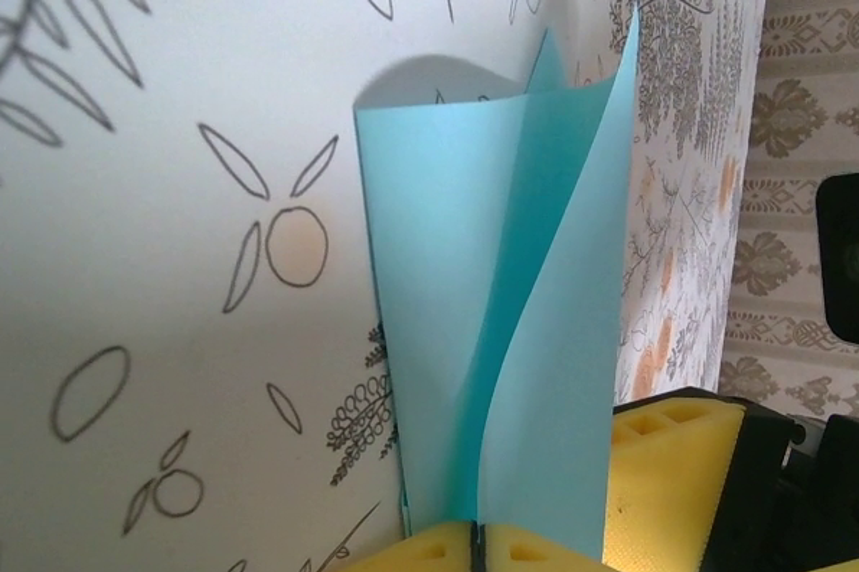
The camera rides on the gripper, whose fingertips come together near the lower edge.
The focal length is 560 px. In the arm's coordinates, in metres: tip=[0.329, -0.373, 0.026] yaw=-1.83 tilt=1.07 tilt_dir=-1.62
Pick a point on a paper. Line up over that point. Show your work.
Paper: at (497, 198)
Where the gripper would land: (476, 552)
Gap right in the image ≈ 0.013 m
Gap up in the image ≈ 0.057 m
Image right, in the arm's axes = (cos(yaw), sin(yaw)) = (cos(-1.83), sin(-1.83)) = (-0.256, -0.967)
Image up, in the arm's axes = (-sin(yaw), cos(yaw)) = (0.967, -0.256)
Move = gap right · image right + gap up · image up = 0.013 · (-0.256, -0.967) + 0.057 · (0.967, -0.256) = (0.052, -0.027) m
Target = tip + move = (0.329, -0.373) + (0.052, -0.027) = (0.381, -0.400) m
Length of the move = √(0.052² + (-0.027)²) = 0.059 m
Lined up to begin with (within 0.02 m)? 0.059 ≥ 0.02, so no
